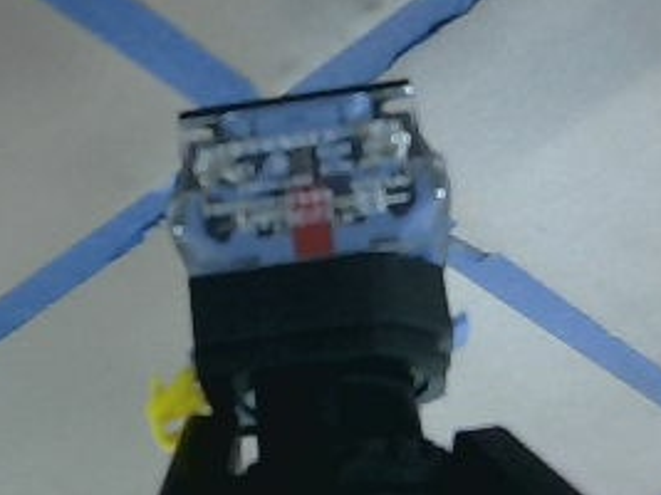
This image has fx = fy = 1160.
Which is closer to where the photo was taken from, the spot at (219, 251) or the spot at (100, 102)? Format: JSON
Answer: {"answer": "spot at (219, 251)"}
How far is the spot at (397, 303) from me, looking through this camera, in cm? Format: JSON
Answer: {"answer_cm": 14.1}
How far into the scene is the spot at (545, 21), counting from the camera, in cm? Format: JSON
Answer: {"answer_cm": 20.4}
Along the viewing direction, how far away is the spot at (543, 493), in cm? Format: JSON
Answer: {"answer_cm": 12.9}
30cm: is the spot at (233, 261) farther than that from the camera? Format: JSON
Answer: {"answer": false}
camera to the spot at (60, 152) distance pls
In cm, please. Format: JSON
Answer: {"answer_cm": 20.7}
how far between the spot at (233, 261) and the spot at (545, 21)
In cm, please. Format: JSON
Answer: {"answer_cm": 8.8}
